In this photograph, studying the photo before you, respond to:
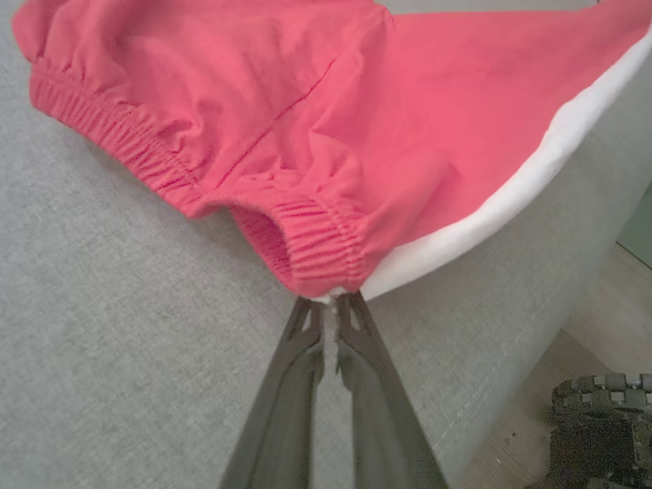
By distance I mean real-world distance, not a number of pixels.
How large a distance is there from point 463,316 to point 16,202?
0.736 ft

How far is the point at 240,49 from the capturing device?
179 millimetres

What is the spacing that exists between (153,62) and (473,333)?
212mm

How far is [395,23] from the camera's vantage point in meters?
0.228

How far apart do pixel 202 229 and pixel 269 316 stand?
52 mm

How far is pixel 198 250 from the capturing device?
6.00 inches

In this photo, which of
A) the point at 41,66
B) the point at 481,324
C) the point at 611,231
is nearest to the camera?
the point at 41,66

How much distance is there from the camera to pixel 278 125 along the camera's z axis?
174 millimetres

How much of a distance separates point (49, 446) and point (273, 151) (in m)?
0.146

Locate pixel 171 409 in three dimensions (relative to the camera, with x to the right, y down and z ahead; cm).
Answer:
(-5.9, 6.3, 12.4)

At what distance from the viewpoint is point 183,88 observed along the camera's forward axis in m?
0.159

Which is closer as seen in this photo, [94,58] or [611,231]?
[94,58]

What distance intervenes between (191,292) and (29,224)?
0.078 metres

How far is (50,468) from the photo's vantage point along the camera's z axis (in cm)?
10.7

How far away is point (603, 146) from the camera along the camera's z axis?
0.281 m

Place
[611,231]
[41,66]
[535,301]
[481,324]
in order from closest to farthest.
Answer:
[41,66]
[481,324]
[535,301]
[611,231]

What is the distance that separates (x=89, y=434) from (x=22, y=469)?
23mm

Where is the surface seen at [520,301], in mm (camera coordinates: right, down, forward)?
(117, 35, 196)

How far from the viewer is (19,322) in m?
0.124

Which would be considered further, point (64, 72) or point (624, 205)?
point (624, 205)

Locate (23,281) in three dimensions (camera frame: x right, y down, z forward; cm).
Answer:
(-12.3, 1.5, 13.1)

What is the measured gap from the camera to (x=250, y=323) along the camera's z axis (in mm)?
144

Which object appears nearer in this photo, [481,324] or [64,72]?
[64,72]
